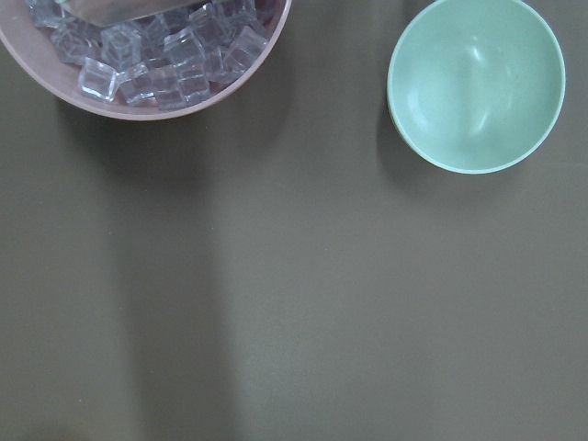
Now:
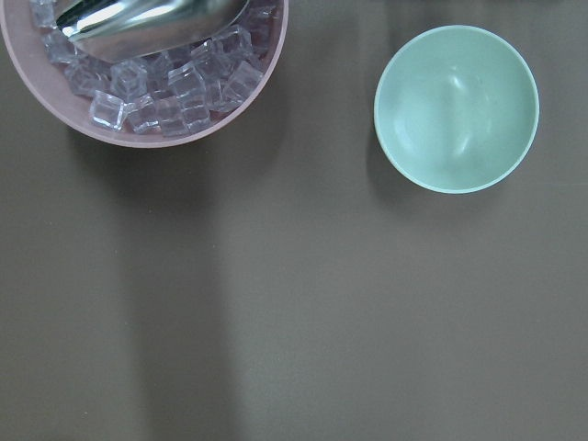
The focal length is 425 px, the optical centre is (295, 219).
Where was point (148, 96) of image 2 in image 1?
[142, 65]
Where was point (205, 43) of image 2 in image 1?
[204, 6]
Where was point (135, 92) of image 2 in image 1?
[128, 60]
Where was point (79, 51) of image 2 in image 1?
[67, 14]
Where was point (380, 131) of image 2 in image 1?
[394, 107]
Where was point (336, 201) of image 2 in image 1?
[344, 181]
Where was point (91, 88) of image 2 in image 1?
[80, 55]
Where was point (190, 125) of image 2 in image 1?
[188, 97]
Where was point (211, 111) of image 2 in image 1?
[211, 82]
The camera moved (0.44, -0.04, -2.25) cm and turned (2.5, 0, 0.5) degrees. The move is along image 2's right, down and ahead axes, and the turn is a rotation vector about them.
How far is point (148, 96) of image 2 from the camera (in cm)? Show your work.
Same point in image 1: (142, 65)
Lens distortion: small
Corrected for the turn = (142, 65) rotated by (-2.5, 0, -0.5) degrees = (143, 87)
Disparity in y = 87 - 96 = -9 px, too small to triangulate
Estimated depth ≈ 33.5 cm
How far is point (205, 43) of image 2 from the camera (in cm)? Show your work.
Same point in image 1: (204, 6)
Lens distortion: small
Corrected for the turn = (204, 6) rotated by (-2.5, 0, -0.5) degrees = (204, 29)
Disparity in y = 29 - 43 = -14 px
Pixels from centre = 29 - 219 = -190 px
Depth = (focal length * move down - pixels from centre * move ahead) / disparity = (425 * (-0.04) - (-190) * (-2.25)) / (-14) = (-17 - 427.5) / (-14) = -444.5 / (-14) = 31.8 cm
